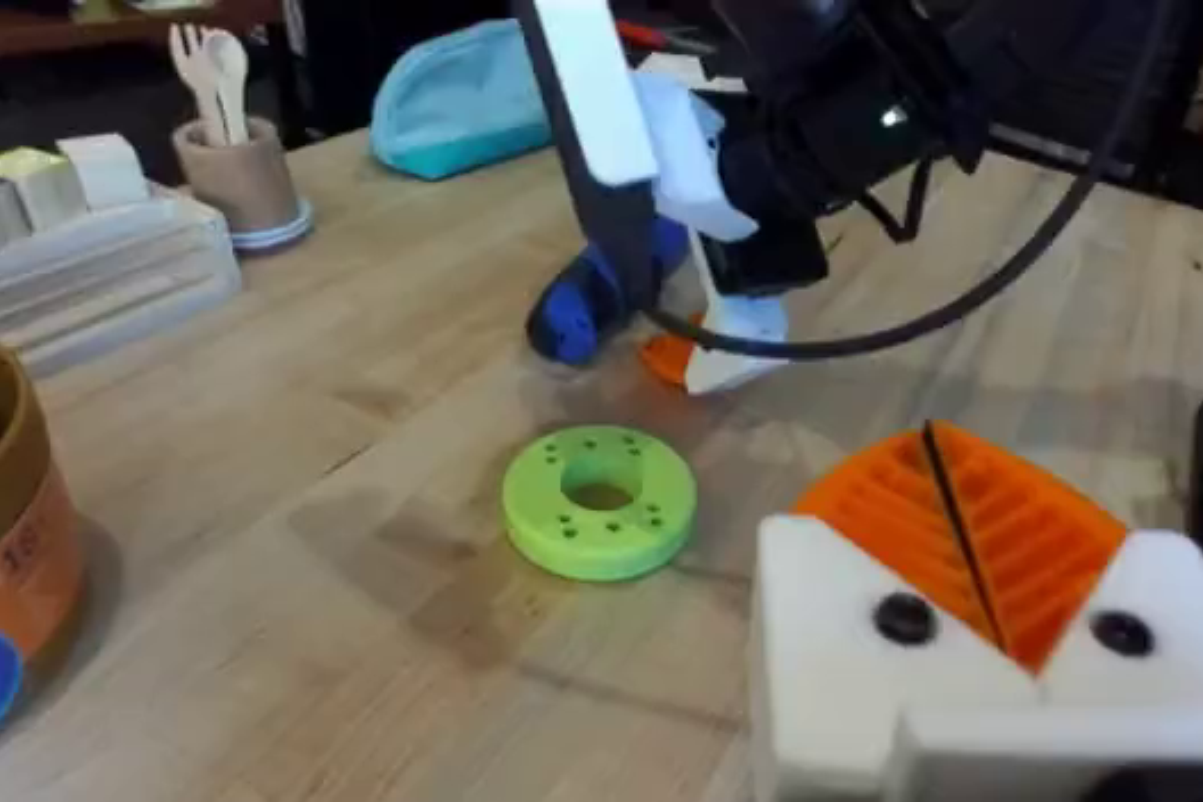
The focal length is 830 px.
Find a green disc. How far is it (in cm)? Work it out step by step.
Position in the image: (600, 493)
Edge pixels: (502, 503), (696, 503)
Size in the image = 696 − 502 = 194 px
True size ≈ 8.7 cm
Distance from the camera = focal length × true size ÷ size in the image = 830 × 8.7 ÷ 194 = 37.2 cm
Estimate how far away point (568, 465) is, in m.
0.392
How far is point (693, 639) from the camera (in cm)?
34.5
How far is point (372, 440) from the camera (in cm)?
41.6
